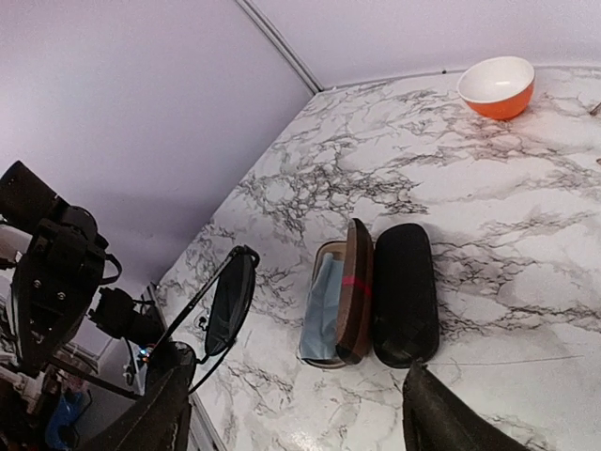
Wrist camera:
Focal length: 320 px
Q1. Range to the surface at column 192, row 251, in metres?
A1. 0.748

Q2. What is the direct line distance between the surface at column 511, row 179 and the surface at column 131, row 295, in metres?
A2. 0.857

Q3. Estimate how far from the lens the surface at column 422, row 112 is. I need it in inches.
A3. 19.9

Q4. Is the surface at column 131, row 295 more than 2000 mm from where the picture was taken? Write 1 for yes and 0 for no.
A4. 0

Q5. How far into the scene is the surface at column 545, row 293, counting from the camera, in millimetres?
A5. 222

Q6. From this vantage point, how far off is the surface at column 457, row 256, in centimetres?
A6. 30.9

